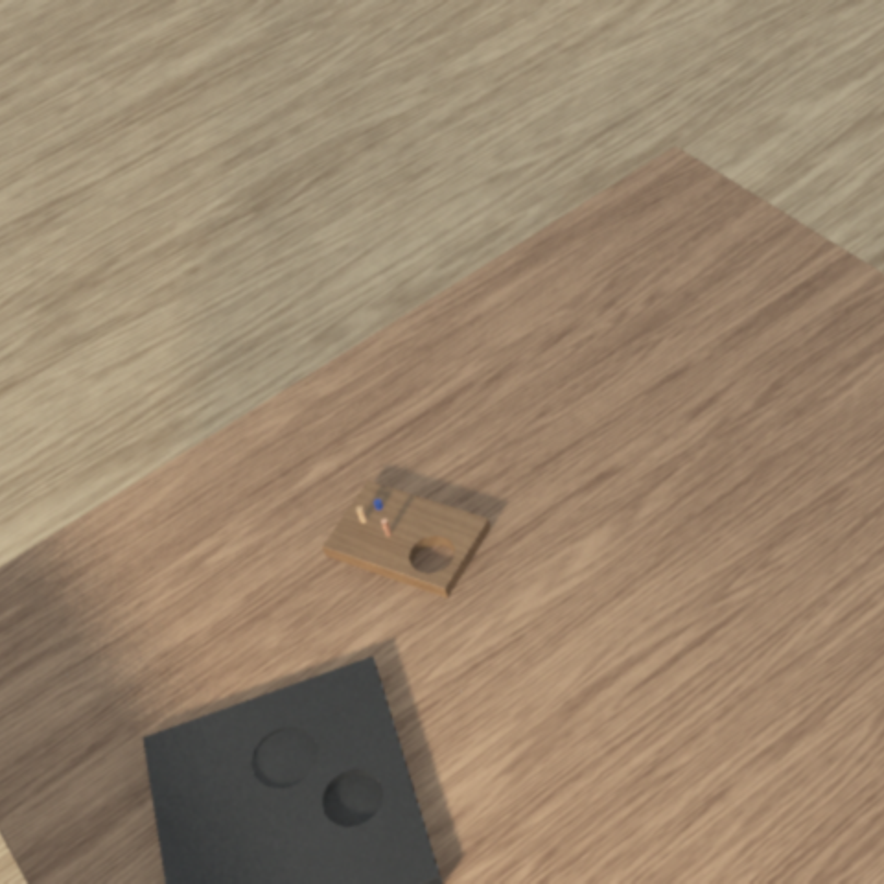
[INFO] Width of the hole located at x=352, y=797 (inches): 1.8
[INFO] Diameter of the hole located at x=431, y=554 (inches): 1.5
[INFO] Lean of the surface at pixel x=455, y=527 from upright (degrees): 90
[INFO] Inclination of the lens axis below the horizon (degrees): 47
